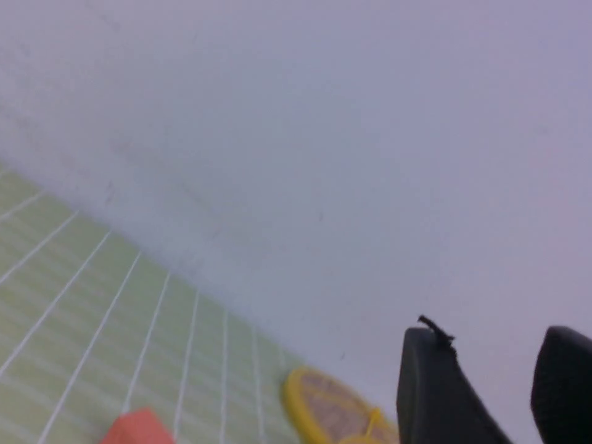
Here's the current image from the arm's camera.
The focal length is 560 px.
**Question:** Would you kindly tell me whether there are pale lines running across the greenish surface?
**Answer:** Yes, there are several.

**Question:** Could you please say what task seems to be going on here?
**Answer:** Possibly reaching toward colourful objects

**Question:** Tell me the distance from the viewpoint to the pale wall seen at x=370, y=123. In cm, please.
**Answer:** 73.7 cm

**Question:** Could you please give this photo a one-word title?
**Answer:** Tilted

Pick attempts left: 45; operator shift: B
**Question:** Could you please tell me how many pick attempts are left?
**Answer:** 45 pick attempts

